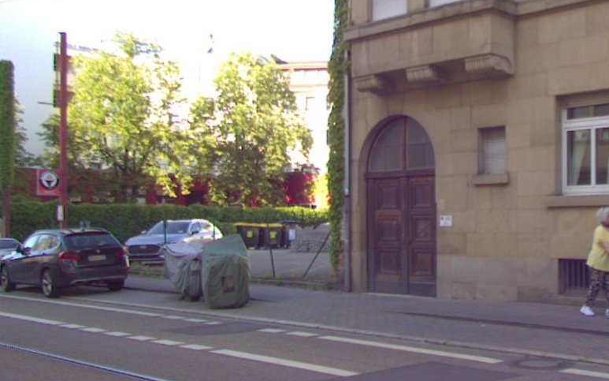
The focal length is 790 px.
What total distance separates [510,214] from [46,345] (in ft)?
26.1

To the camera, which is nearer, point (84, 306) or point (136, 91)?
point (84, 306)

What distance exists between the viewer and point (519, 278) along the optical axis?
13.9 m

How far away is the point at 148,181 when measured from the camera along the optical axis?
195 ft

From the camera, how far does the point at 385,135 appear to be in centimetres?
1733

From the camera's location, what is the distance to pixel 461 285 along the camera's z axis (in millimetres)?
14873

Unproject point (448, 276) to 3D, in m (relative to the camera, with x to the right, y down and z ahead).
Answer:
(2.85, 1.64, 15.14)

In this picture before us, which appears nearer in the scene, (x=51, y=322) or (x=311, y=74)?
(x=51, y=322)

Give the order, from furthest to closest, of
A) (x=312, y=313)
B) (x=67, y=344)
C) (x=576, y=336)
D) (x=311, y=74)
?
(x=311, y=74), (x=312, y=313), (x=67, y=344), (x=576, y=336)

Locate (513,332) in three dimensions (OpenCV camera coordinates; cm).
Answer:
(301, 198, 1098)

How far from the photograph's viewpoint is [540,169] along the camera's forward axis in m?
13.6

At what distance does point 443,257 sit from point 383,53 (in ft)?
13.5

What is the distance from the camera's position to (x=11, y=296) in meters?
21.1

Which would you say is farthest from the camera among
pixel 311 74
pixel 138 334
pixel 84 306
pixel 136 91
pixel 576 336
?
pixel 311 74

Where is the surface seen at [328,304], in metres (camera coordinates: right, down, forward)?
(0.49, 2.13, 15.23)

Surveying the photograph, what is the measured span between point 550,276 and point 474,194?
2215 millimetres

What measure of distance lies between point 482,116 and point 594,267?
3976 millimetres

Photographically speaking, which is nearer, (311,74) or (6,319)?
(6,319)

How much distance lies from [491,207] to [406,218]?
95.3 inches

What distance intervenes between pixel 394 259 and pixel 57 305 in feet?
23.8

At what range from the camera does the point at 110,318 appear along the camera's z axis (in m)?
14.7

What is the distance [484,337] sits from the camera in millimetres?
10596

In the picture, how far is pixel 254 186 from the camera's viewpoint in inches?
2186
